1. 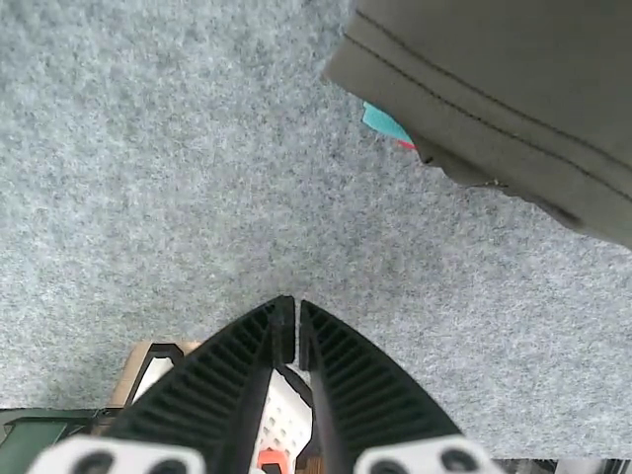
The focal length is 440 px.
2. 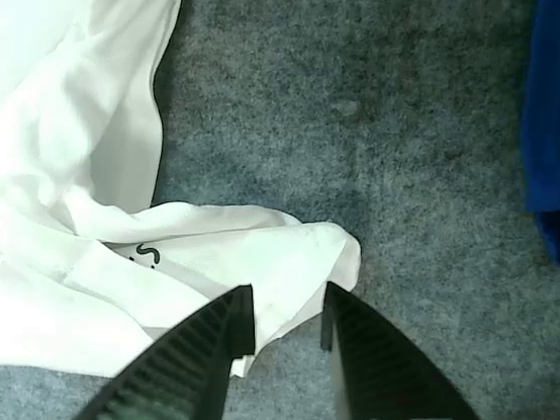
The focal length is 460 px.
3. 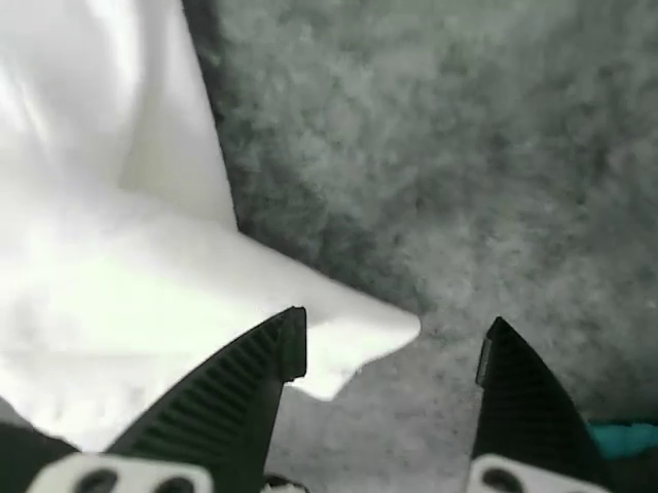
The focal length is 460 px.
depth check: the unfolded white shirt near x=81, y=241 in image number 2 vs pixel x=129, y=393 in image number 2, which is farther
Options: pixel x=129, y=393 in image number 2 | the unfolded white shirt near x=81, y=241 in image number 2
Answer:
the unfolded white shirt near x=81, y=241 in image number 2
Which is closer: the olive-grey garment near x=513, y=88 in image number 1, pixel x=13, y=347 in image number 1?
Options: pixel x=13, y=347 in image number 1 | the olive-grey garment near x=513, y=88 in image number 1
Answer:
the olive-grey garment near x=513, y=88 in image number 1
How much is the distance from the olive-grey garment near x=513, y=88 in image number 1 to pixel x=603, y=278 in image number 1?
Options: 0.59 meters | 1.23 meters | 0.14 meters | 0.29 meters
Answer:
0.14 meters
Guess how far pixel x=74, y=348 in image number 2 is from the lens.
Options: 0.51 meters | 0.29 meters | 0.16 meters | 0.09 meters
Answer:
0.16 meters
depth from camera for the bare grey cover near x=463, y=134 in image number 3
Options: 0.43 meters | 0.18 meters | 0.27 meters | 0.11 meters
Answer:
0.11 meters
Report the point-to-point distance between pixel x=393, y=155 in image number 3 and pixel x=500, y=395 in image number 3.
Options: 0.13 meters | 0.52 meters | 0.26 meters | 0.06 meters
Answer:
0.06 meters
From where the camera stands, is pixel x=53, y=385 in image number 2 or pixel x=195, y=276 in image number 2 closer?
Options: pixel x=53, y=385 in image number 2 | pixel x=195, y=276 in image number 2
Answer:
pixel x=195, y=276 in image number 2
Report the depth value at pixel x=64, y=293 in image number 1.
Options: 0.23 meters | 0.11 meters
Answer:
0.23 meters
